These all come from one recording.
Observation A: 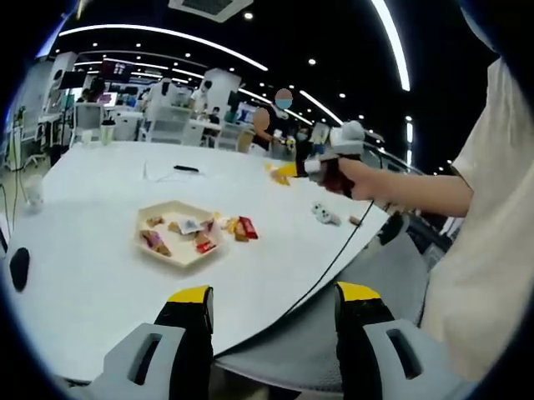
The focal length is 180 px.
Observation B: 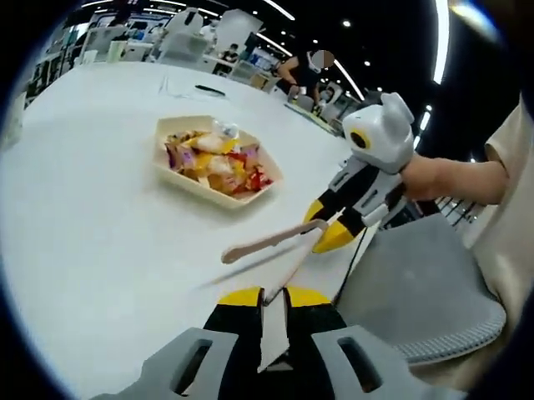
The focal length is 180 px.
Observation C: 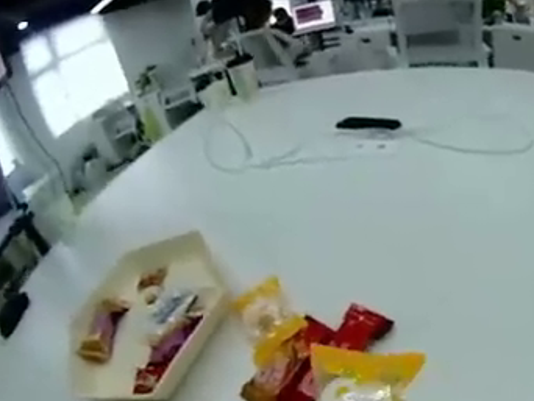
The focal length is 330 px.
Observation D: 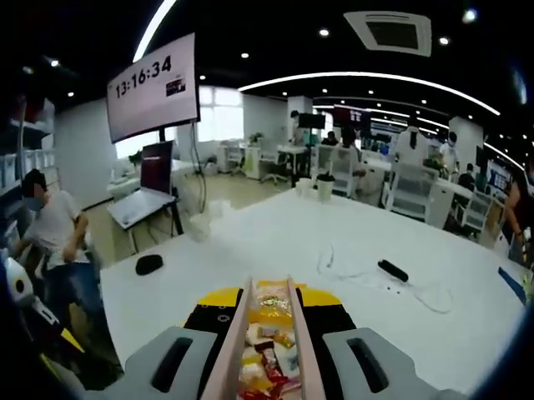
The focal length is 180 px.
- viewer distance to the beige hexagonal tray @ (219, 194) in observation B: 18.2 centimetres
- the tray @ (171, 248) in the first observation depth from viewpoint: 31.7 centimetres
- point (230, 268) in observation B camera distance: 16.7 centimetres
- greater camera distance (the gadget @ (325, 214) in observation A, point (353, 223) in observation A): point (353, 223) in observation A
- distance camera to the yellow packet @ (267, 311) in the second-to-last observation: 24.9 centimetres
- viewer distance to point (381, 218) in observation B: 16.6 centimetres
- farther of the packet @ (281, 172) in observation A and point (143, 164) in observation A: point (143, 164) in observation A
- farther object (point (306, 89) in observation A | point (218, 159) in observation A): point (306, 89) in observation A
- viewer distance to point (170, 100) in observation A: 181.5 centimetres
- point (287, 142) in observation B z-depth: 52.2 centimetres
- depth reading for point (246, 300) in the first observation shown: 28.6 centimetres
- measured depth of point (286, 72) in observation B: 132.8 centimetres
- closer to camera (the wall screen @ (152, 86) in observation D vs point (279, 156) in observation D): the wall screen @ (152, 86) in observation D
